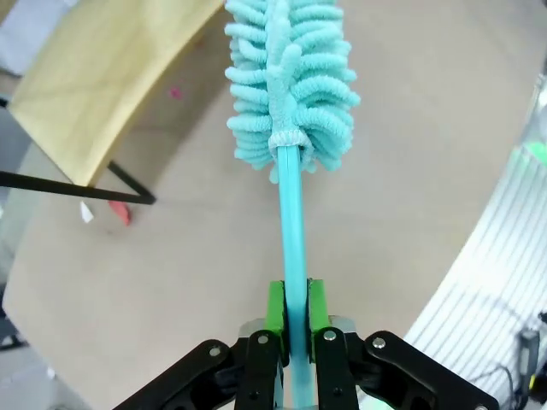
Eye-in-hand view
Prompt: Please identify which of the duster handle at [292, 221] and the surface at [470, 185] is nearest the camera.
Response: the duster handle at [292, 221]

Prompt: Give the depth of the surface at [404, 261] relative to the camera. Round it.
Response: 0.39 meters

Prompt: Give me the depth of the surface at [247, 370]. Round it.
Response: 0.09 meters

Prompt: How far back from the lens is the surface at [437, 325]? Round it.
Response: 0.52 meters

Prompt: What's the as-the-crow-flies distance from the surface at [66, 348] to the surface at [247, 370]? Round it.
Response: 0.52 meters

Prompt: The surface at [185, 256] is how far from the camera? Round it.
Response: 0.41 meters

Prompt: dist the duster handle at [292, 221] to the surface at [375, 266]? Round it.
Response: 0.30 meters

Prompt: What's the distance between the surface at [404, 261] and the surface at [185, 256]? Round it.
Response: 0.30 meters

